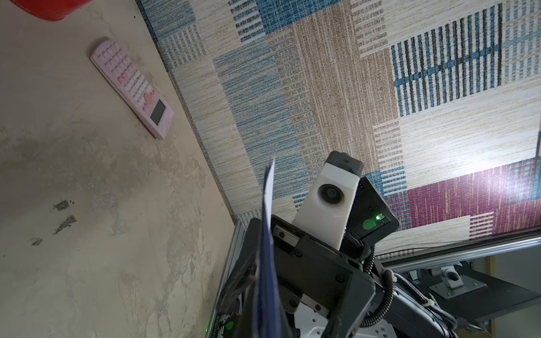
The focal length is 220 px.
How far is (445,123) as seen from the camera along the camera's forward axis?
1.761ft

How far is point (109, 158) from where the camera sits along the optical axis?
11.26 inches

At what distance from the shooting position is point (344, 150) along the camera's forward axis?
58.0cm

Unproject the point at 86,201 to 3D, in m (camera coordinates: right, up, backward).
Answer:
(-0.209, -0.035, -0.242)

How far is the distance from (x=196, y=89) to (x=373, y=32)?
42.4 centimetres

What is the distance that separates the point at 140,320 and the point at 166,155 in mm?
244

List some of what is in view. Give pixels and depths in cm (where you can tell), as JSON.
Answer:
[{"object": "sheet", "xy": [267, 281]}, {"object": "pink calculator", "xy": [133, 87], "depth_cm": 34.7}]

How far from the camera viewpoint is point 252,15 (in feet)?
1.577

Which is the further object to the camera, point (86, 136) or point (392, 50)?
point (392, 50)

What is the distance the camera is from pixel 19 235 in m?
0.181

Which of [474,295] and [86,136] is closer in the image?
[86,136]

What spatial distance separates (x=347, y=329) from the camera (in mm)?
152

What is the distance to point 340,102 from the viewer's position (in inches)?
21.10

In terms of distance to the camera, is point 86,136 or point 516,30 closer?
point 86,136

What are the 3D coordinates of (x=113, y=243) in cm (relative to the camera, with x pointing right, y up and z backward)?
(-19.1, -8.5, -26.3)

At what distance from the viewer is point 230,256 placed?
555 mm

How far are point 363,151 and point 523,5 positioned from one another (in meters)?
0.386

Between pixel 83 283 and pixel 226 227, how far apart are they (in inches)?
14.19
